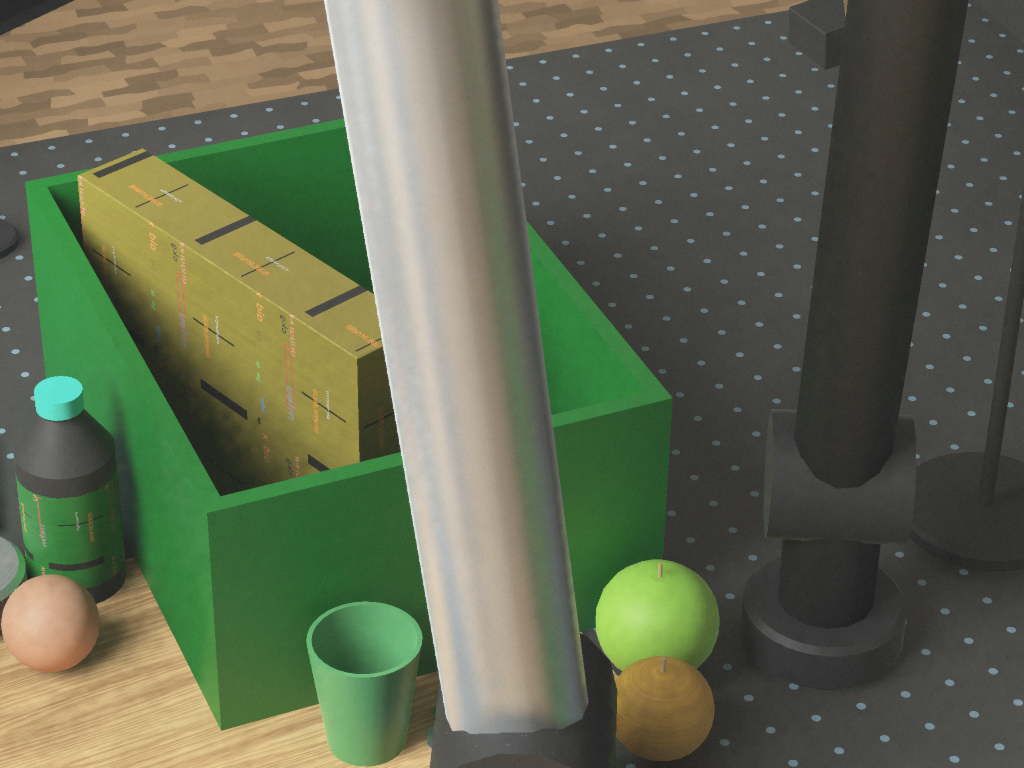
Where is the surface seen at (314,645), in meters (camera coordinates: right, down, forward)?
(-0.118, 0.156, 1.595)

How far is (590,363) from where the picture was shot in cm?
172.3

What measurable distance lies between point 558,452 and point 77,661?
330 mm

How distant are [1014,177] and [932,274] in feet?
0.56

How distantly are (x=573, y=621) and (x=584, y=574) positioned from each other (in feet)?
0.88

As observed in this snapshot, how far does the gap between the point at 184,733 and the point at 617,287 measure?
1.905ft

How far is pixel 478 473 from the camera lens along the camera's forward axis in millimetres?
1332

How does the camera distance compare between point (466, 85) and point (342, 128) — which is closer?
point (466, 85)

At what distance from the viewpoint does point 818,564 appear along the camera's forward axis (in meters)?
1.65

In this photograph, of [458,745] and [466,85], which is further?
[458,745]

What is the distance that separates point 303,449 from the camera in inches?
67.51

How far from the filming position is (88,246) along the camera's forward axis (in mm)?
1823

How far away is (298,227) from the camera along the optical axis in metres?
1.94

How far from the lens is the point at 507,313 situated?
128.9 centimetres

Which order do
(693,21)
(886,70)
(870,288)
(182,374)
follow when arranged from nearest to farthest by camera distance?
(886,70) < (870,288) < (182,374) < (693,21)

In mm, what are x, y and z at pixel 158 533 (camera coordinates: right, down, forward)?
(-223, 94, 1683)

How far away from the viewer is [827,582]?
1.65m
